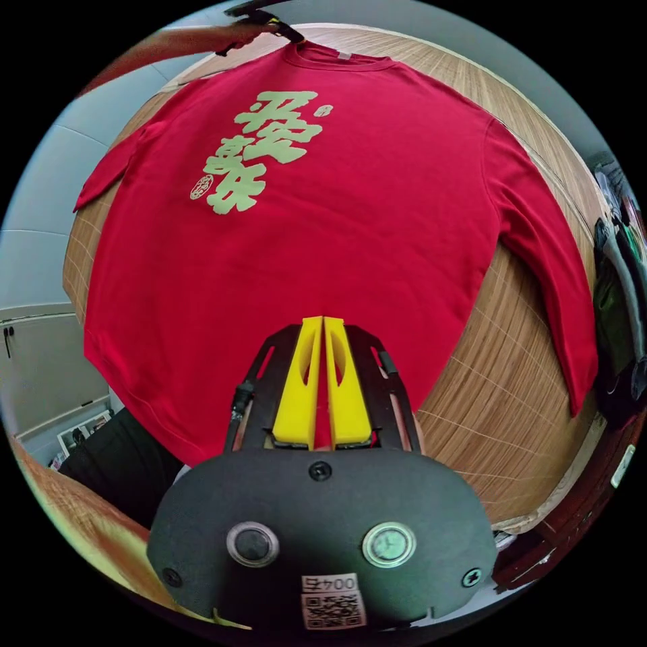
Operator: Roughly how far is the spot at x=215, y=445 from the spot at x=174, y=208 in the actual scene in mm? Digits only.
Robot: 290
Operator: How far does the camera sit from the spot at x=174, y=208 in mm? Digits only.
Robot: 162
Operator: Give the depth of the spot at x=215, y=445 relative to the camera. Report lengths in mm. Digits only.
Robot: 175
Operator: Give an estimate of the distance between the spot at x=393, y=292 and the spot at x=340, y=276. Report lengths in mm. Digits only.
Robot: 46
Operator: Tell me the distance from the camera to the spot at x=340, y=276. Report lengths in mm. Digits only.
Robot: 152
Operator: Range to the spot at x=309, y=252 in mm? Digits only.
Robot: 151
